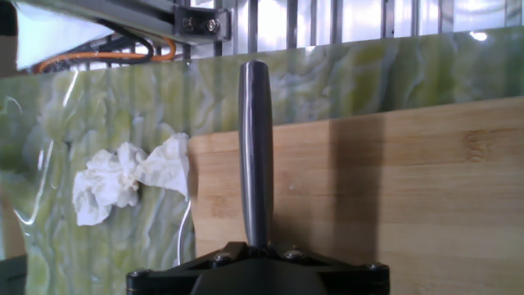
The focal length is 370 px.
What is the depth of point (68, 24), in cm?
46.5
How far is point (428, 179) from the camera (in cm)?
24.7
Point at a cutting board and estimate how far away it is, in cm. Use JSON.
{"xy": [399, 181], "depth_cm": 25.7}
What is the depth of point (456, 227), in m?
0.239
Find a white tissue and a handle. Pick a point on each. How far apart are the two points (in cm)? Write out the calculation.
White tissue: pixel (106, 184), depth: about 41.4 cm
Handle: pixel (255, 117), depth: about 15.2 cm
Offset in the image plane: about 18.1 cm
Depth offset = 41.4 - 15.2 = 26.2 cm
Distance = sqrt(offset in the image plane^2 + depth offset^2) = sqrt(18.1^2 + 26.2^2) = 31.8 cm
